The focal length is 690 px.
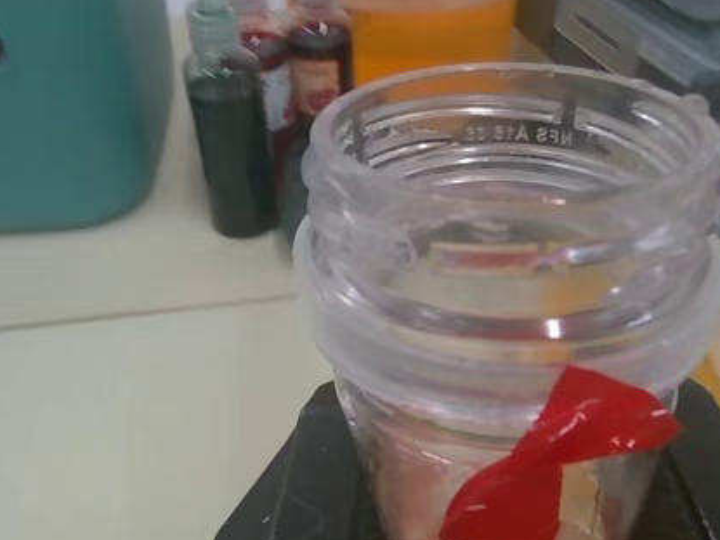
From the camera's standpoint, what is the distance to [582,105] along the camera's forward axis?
0.08 meters

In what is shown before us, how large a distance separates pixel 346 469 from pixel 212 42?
310mm

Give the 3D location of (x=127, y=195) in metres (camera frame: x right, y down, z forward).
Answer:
(-0.127, -0.040, 0.394)

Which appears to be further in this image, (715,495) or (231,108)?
(231,108)

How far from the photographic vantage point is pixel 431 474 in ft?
0.21

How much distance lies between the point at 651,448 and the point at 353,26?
373 millimetres

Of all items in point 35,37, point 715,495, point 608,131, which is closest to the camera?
point 715,495

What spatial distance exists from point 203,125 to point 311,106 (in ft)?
0.24

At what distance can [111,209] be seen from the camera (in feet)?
1.29

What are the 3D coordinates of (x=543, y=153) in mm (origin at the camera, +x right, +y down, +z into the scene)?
(22, -14, 83)

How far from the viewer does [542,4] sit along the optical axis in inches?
18.31

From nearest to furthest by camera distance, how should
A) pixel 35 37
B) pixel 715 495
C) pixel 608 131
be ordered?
1. pixel 715 495
2. pixel 608 131
3. pixel 35 37

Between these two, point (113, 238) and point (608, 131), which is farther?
point (113, 238)

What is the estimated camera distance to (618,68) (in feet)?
1.31

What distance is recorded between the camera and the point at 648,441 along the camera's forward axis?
6.0cm

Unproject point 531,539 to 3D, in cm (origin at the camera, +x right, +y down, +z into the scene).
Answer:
(1.6, 2.5, 6.1)

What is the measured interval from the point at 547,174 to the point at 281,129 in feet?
1.08

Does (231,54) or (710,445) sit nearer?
(710,445)

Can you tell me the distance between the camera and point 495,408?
5.9 cm

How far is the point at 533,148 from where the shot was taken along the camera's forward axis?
0.273 ft

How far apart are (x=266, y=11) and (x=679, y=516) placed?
1.212 ft

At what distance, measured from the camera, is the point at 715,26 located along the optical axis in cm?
37.5
